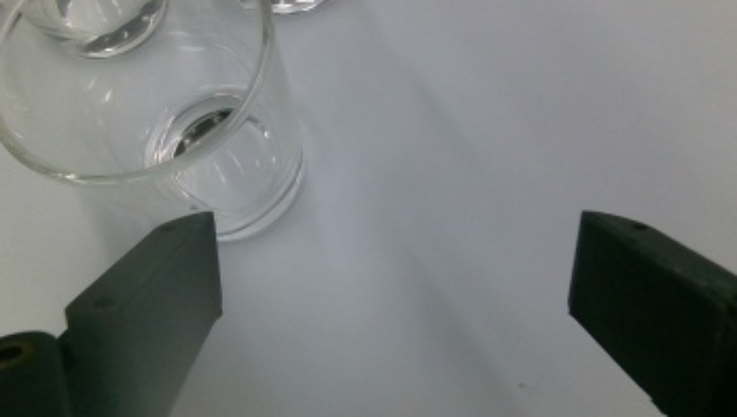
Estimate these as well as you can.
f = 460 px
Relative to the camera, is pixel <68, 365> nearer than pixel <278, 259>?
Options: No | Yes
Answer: Yes
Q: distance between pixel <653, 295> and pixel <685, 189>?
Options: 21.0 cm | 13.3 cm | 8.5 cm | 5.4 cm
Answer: 13.3 cm
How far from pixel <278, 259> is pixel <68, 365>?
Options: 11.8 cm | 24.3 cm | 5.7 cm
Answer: 11.8 cm
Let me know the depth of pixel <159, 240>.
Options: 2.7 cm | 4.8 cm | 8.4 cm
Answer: 8.4 cm
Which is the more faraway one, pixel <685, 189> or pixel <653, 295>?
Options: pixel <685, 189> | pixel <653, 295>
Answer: pixel <685, 189>
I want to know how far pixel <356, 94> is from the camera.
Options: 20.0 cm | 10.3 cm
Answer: 20.0 cm
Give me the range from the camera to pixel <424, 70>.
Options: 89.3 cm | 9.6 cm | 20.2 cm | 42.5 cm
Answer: 20.2 cm
